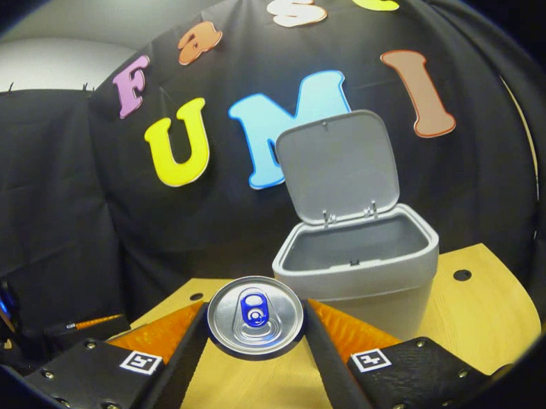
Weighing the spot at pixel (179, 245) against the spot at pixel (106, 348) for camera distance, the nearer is the spot at pixel (106, 348).
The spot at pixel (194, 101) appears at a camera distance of 62.2 cm.
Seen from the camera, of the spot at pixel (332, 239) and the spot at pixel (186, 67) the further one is the spot at pixel (186, 67).
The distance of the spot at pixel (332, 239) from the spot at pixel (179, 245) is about 61.5 cm.
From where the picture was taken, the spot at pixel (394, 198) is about 34.9 cm away.
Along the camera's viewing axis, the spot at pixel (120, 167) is 77.8 cm out.
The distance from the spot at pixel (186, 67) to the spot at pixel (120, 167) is 54.4 cm.
